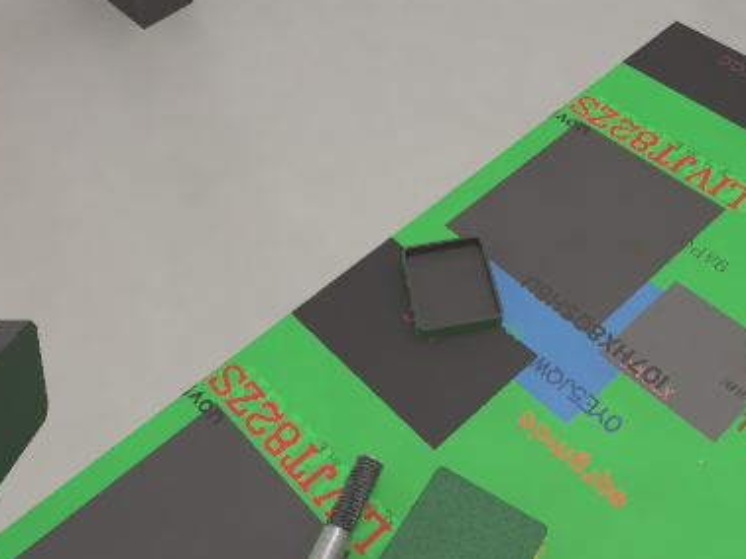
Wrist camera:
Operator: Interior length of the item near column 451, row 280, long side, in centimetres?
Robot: 6 cm.
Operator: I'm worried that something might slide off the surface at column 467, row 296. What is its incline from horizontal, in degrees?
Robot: 0°.
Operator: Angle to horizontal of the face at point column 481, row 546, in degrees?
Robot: 0°.
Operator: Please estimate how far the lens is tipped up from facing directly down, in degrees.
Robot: 37°.
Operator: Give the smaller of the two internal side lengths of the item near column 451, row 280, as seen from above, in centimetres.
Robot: 5 cm.
